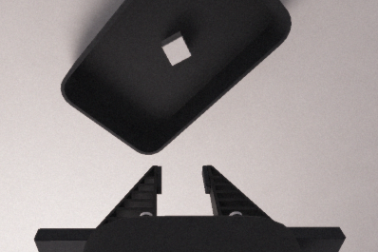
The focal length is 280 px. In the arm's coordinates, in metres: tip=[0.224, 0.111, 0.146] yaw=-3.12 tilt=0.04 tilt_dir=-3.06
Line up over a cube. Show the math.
Cube: at (176, 49)
Where the gripper would land: (164, 54)
Error right in the image ≈ 0.012 m
Error up in the image ≈ 0.014 m
Image right, in the arm's axes = (cos(yaw), sin(yaw)) = (cos(-3.12), sin(-3.12)) = (-1.000, -0.022)
Image up, in the arm's axes = (-sin(yaw), cos(yaw)) = (0.022, -1.000)
Move = error right × image right + error up × image up = 0.012 × (-1.000, -0.022) + 0.014 × (0.022, -1.000) = (-0.012, -0.014) m
Goal = tip + move = (0.224, 0.111) + (-0.012, -0.014) = (0.212, 0.097) m
Distance to move = √((-0.012)² + (-0.014)²) = 0.018 m
Lined up before moving (within 0.02 m)? 0.018 < 0.02, so yes
